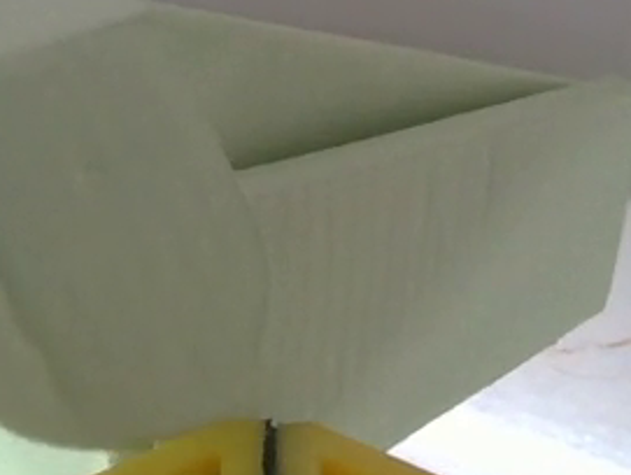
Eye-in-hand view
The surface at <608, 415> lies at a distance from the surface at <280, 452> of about 5 inches.
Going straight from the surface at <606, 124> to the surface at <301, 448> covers 4 inches.
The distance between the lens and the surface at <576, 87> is 7 inches.
